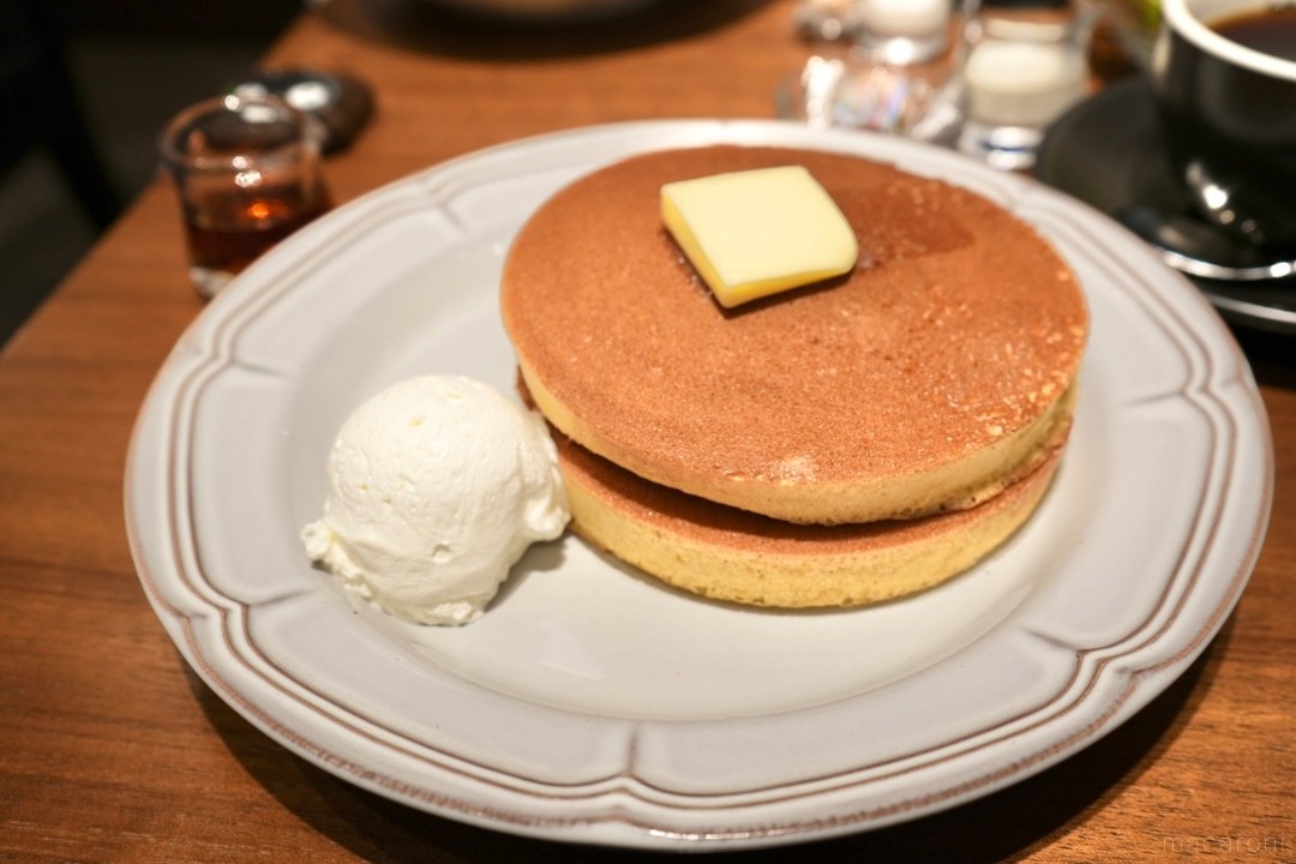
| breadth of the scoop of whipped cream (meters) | 0.06 |
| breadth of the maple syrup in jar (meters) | 0.05 |
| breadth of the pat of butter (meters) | 0.03 |
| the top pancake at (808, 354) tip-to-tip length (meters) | 0.13 |
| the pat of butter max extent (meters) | 0.05 |
